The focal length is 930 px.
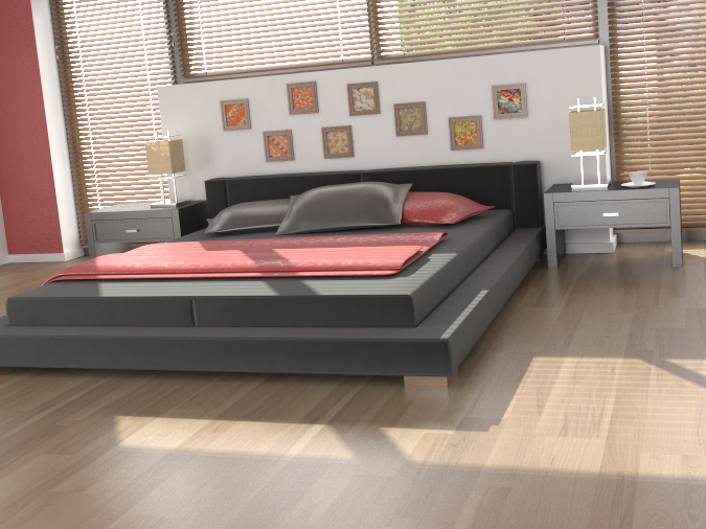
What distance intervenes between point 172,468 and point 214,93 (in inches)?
145

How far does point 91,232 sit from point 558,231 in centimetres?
299

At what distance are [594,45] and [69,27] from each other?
375cm

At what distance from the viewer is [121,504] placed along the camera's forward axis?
2.61 metres

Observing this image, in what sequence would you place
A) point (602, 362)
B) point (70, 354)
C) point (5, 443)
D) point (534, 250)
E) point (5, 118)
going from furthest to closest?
point (5, 118)
point (534, 250)
point (70, 354)
point (602, 362)
point (5, 443)

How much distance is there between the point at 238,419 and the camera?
3.19m

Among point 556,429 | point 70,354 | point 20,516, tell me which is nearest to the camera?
point 20,516

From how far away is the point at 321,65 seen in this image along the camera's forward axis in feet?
20.0

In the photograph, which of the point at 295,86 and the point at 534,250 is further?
the point at 295,86

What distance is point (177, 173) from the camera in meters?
6.27

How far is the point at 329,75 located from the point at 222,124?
83cm

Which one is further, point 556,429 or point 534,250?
point 534,250

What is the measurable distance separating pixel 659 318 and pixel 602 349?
50 centimetres

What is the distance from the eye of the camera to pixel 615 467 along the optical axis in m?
2.55

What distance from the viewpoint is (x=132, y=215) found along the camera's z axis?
594cm

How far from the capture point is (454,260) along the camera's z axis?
4.05 metres

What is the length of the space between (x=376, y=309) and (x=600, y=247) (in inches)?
93.4

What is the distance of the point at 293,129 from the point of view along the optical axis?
5920 millimetres

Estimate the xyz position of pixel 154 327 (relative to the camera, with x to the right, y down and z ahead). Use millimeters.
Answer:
(-807, 255, 3800)

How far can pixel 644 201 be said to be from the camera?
4.85m

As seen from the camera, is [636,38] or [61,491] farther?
[636,38]

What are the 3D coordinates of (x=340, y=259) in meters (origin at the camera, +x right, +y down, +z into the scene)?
(-0.05, -0.02, 3.96)

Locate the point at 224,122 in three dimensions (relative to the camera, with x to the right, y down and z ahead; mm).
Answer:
(-846, -932, 6066)
